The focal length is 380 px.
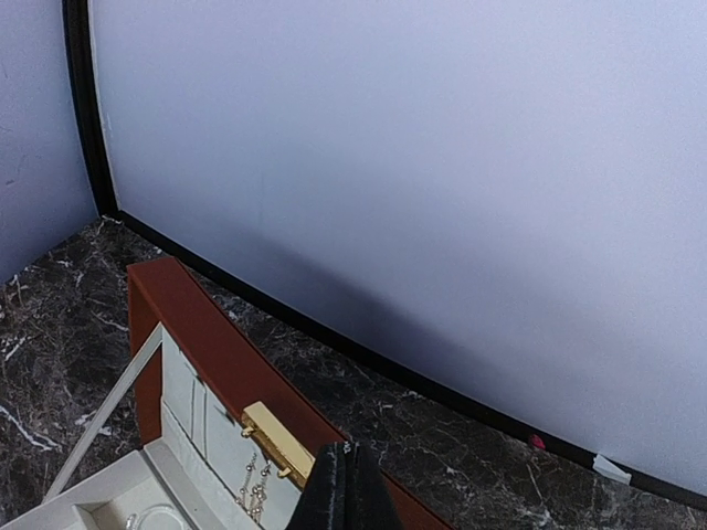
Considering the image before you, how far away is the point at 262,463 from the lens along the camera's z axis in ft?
0.509

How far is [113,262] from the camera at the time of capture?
0.464 m

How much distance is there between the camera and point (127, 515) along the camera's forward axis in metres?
0.239

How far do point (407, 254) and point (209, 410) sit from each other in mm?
221

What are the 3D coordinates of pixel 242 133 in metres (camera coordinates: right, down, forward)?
(-0.101, -0.134, 0.357)

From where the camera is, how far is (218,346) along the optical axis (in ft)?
0.478

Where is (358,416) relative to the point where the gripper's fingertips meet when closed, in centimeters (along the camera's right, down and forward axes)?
(1.5, 9.9, 26.5)

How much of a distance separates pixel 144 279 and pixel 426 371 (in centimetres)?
33.8

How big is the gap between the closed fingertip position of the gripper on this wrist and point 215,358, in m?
0.071

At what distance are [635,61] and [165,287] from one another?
11.91 inches

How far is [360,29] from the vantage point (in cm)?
24.7

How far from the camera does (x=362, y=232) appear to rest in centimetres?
35.1

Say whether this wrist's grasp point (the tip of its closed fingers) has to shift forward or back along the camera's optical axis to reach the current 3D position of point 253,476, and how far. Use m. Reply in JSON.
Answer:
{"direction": "forward", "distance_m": 0.072}

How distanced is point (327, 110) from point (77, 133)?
0.452 metres

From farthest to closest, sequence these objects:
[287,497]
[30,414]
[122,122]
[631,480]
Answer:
[122,122], [631,480], [30,414], [287,497]

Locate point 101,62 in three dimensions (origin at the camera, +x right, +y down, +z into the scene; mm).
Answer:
(-346, -291, 411)

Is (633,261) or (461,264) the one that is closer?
(633,261)

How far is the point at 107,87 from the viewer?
1.420 feet

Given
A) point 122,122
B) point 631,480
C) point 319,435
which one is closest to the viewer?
point 319,435

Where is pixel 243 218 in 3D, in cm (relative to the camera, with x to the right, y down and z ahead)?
(-11.5, -5.5, 42.6)

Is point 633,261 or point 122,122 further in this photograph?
point 122,122

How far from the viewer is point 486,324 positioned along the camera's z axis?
1.103 ft

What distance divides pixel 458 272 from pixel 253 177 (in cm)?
22.7

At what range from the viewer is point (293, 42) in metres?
0.278

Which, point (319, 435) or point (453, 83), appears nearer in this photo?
point (319, 435)

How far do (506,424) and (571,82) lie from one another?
35.6 cm

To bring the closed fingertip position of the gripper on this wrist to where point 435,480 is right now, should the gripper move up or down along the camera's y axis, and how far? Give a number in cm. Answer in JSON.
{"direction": "down", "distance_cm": 15.2}
